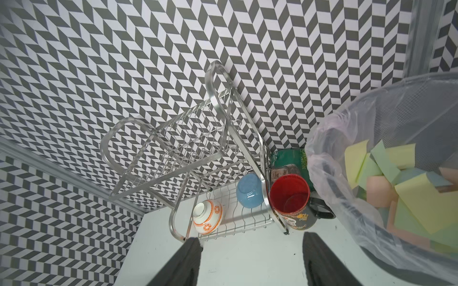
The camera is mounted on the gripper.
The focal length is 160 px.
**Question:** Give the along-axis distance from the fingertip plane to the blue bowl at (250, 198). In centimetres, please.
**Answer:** 28.6 cm

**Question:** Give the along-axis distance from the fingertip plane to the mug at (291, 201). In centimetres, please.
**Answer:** 28.1 cm

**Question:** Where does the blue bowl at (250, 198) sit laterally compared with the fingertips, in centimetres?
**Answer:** 4.3 cm to the right

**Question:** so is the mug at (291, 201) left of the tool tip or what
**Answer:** no

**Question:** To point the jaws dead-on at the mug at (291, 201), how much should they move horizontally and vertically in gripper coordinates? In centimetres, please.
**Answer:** 16.0 cm to the right, 24.6 cm down

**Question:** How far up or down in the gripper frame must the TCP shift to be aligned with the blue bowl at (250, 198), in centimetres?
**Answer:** 23.8 cm down

